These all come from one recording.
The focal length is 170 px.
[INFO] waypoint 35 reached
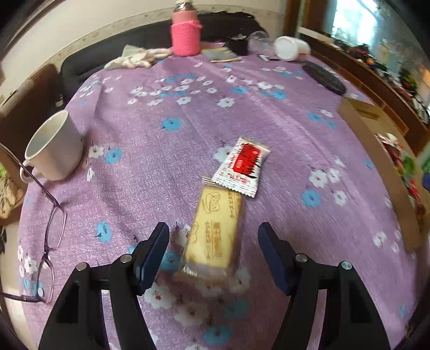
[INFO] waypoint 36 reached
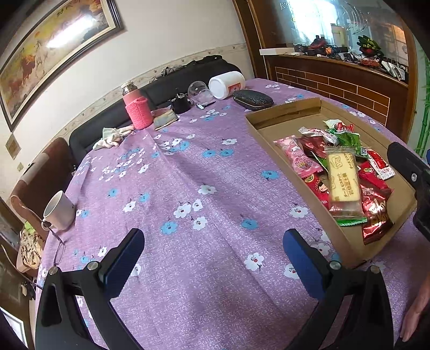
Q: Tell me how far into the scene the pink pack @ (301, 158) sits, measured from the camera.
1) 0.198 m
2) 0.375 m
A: 1
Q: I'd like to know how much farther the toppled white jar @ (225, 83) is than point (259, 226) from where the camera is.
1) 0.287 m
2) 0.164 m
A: 1
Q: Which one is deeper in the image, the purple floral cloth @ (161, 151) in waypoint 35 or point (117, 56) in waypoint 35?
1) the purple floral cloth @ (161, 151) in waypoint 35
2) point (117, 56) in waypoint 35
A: 2
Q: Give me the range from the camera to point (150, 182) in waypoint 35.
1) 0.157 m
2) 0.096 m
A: 1
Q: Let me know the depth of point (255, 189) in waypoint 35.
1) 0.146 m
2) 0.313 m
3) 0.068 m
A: 1
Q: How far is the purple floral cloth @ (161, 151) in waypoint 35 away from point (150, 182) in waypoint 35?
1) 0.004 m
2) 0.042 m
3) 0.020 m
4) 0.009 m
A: 2
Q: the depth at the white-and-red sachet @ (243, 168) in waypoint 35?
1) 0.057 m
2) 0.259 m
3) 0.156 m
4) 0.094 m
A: 3
